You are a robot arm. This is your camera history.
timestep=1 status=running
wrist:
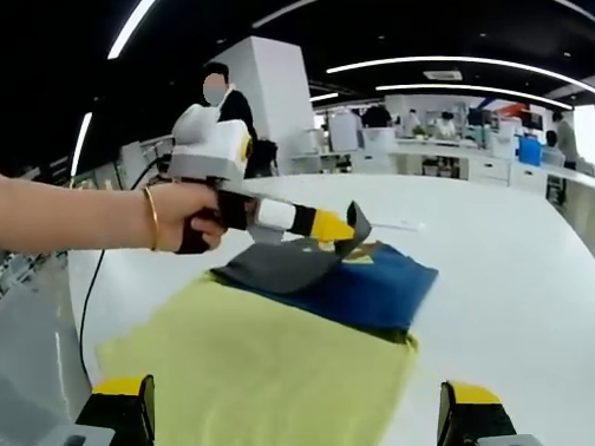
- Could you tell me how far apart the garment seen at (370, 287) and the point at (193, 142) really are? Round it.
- 11 inches
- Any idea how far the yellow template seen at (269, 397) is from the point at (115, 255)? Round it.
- 31 inches
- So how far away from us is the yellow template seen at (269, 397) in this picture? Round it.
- 7 inches
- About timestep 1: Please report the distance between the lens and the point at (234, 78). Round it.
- 109 inches
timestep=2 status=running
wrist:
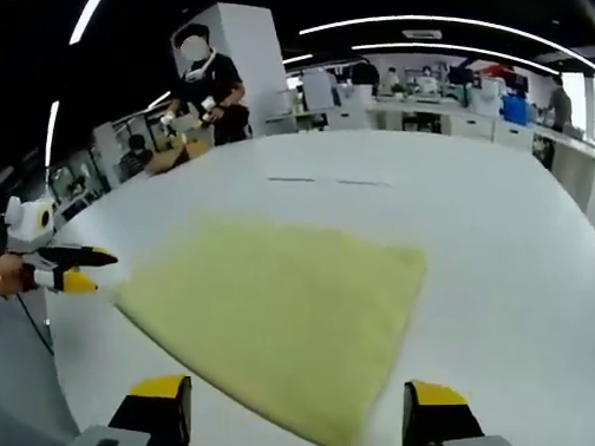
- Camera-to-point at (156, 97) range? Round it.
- 172 inches
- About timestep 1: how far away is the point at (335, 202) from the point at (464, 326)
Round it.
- 22 inches
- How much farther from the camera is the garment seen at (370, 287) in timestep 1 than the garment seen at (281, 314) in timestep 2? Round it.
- 3 inches
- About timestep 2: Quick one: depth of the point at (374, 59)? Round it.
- 202 inches
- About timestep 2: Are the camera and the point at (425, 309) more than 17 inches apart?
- No
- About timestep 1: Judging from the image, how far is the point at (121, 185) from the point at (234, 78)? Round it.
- 147 inches
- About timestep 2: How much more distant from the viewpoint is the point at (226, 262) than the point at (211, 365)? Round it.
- 5 inches
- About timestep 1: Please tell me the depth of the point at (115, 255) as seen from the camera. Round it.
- 27 inches
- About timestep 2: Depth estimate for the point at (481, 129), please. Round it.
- 63 inches
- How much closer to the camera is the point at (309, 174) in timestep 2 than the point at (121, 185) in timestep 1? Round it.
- 158 inches
